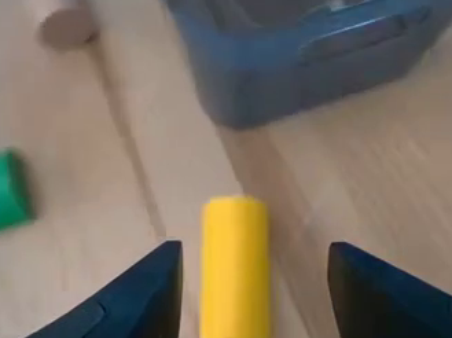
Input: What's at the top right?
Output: It is a dark blue-grey plastic container, like a bin or tray.
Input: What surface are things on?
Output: They are on a light wooden surface.
Input: What's the lateral misalignment of the yellow cylinder at (232, 271) relative to the jaws? Measure in cm. Digits only. Count right as positive.
Output: -0.3
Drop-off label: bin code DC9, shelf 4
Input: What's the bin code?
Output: The bin code is DC9.
Input: Question for the scene: gripper goes 10 centimetres ahead in its facing direction — is the yellow cylinder at (232, 271) still beyond it?
Output: no
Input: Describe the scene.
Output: A yellow cylinder lies on a light wooden surface between two dark gripper fingers. A dark blue-grey plastic container sits behind it, with a green object at the left edge and a brown cylindrical object at the upper left. The picture is somewhat blurry.
